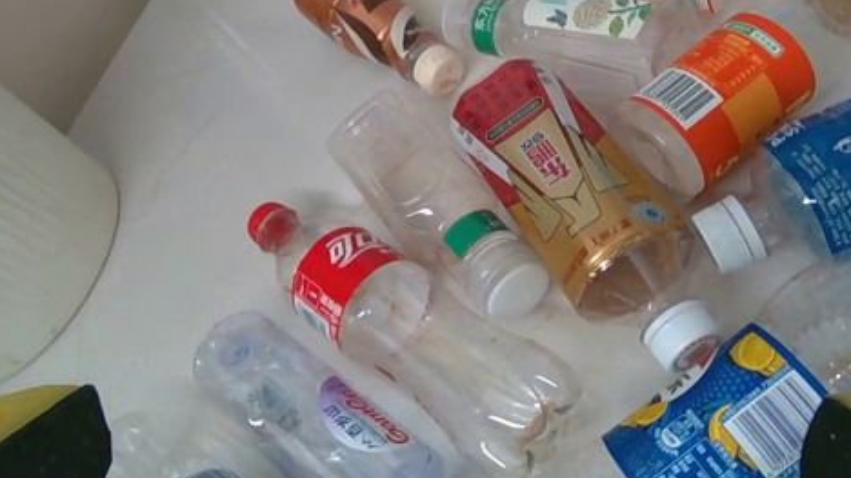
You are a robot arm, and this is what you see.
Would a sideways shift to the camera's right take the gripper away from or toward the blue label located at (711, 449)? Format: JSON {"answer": "toward"}
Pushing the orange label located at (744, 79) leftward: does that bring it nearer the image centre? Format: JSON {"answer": "yes"}
